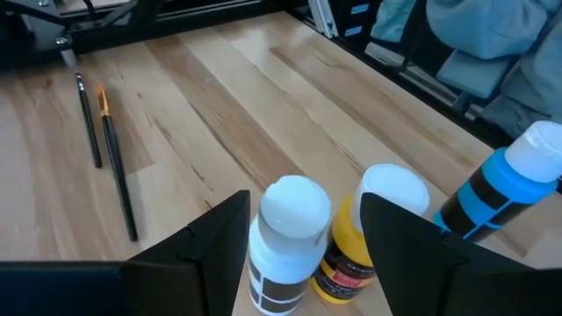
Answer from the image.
With respect to the picture, does the white-and-brown label at (280, 290) head down or up to reach the blue bottle at (496, 190)?
1. down 2. up
2. up
The blue bottle at (496, 190) is the destination. Which way should the white-and-brown label at (280, 290) be pushed: left or right?
1. left 2. right
2. right
Would 0.035 m of travel straight ahead put the fingertips short of the blue bottle at (496, 190)?
1. No 2. Yes
2. Yes
